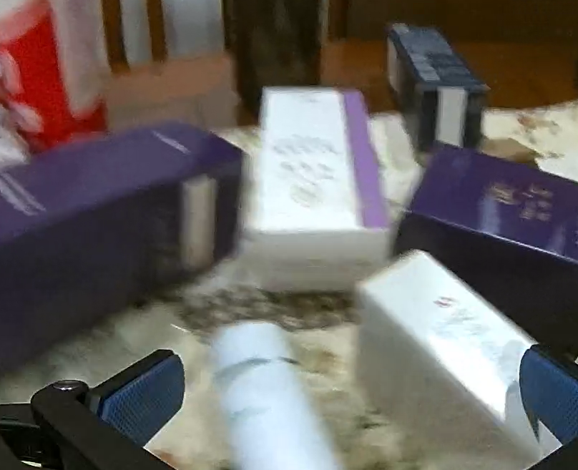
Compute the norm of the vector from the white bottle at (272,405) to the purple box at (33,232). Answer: 0.102 m
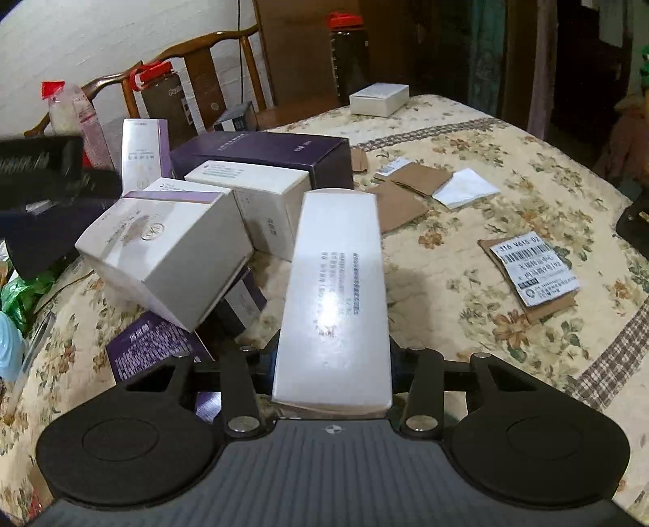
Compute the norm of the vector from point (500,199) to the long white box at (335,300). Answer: 0.217 m
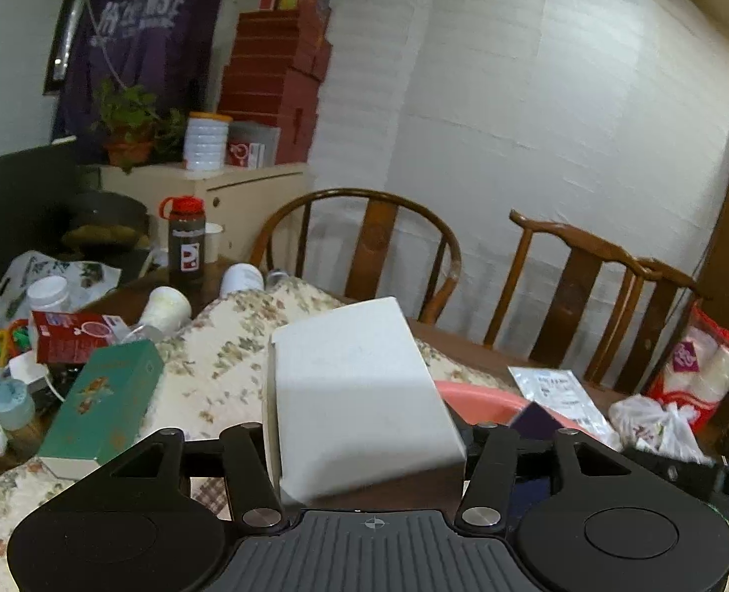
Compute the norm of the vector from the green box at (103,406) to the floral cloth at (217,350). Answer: 0.168 m
